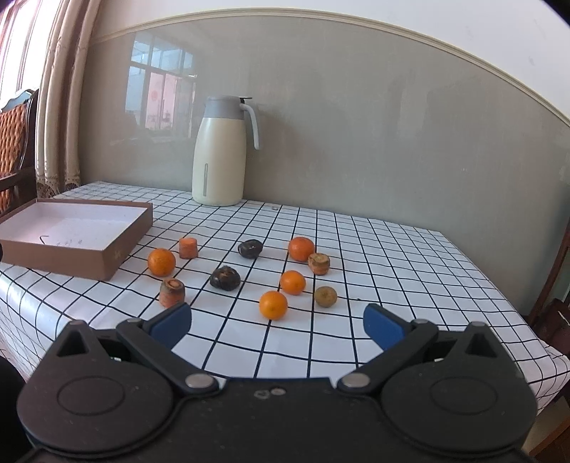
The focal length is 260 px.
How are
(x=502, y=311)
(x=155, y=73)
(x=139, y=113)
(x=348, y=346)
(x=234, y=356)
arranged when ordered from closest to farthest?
(x=234, y=356), (x=348, y=346), (x=502, y=311), (x=155, y=73), (x=139, y=113)

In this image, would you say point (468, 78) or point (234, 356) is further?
point (468, 78)

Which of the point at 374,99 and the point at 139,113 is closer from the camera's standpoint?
the point at 374,99

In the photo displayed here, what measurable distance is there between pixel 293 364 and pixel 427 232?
0.606 metres

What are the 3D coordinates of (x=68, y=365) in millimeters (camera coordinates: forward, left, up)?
(48, 56, -33)

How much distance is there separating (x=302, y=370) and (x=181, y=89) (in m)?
0.761

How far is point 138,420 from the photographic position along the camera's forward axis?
3.9 cm

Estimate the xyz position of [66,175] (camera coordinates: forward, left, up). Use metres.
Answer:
(0.686, 0.752, 0.234)

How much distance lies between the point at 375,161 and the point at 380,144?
4.9 cm

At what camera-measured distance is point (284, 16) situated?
0.529 m

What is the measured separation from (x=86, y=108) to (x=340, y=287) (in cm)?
100.6

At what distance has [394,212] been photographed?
691 mm

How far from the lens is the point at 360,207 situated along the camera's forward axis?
0.701 metres

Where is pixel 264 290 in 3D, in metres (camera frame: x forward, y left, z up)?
(0.341, 0.019, -0.062)

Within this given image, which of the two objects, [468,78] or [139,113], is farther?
[139,113]

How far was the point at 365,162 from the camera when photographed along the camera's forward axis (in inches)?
25.81

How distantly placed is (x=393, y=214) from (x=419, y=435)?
2.393ft

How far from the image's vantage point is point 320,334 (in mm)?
273

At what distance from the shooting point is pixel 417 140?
2.000 ft

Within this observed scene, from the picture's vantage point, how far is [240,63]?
596 millimetres

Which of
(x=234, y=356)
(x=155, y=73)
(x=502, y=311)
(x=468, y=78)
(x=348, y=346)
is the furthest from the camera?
(x=155, y=73)

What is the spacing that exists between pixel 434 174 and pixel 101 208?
82.8 cm

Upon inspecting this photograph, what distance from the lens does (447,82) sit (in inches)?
20.83
